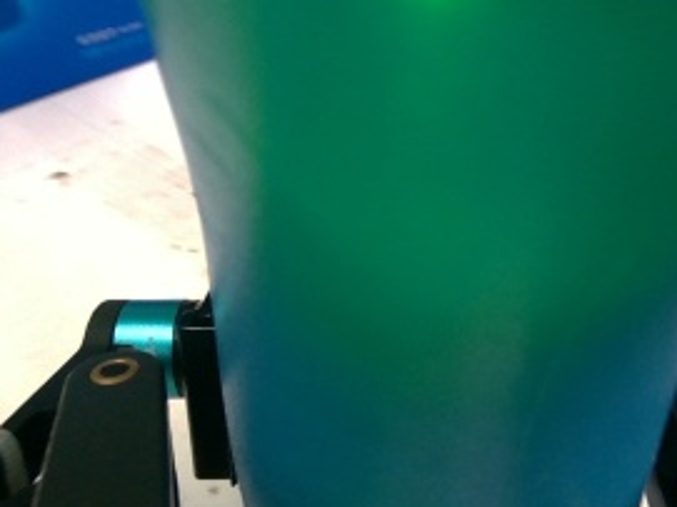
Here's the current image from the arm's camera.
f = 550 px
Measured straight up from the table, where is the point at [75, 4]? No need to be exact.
Relative to the table, the height of the point at [75, 4] is 2 inches.
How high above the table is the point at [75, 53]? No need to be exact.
Measured up from the table, the point at [75, 53] is at 1 inch.
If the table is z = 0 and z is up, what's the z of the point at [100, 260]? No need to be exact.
Relative to the table, the height of the point at [100, 260] is 0 inches.
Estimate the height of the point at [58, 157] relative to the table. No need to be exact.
Measured up from the table, the point at [58, 157] is at 0 inches.
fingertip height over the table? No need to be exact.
The tool tip's height over the table is 4 inches.
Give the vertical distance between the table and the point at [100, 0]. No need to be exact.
The point at [100, 0] is 2 inches above the table.
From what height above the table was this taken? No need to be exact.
The lens's height over the table is 7 inches.
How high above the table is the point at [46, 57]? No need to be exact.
The point at [46, 57] is 1 inch above the table.
